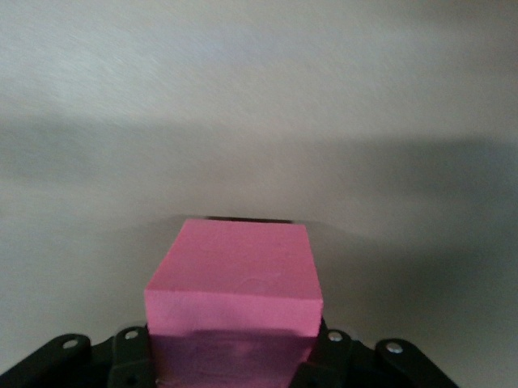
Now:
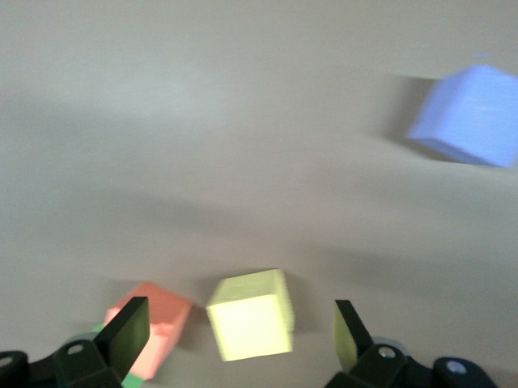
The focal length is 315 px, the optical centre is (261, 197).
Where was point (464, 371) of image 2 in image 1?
on the gripper
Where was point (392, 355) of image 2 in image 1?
on the gripper
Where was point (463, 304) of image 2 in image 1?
[241, 103]
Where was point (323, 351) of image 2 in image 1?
[14, 257]
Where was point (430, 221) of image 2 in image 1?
out of view
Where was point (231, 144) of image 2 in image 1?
out of view
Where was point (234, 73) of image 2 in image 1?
out of view
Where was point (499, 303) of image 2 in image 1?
[310, 87]
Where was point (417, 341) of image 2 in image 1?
[176, 203]
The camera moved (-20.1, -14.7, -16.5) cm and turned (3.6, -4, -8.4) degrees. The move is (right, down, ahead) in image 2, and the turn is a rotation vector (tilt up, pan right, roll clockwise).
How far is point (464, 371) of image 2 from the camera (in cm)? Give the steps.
Same point in image 1: it moves with the camera, so can't triangulate
Depth by eye ≈ 9.3 cm
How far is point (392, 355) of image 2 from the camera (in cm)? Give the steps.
Same point in image 1: it moves with the camera, so can't triangulate
Depth by eye ≈ 10.3 cm
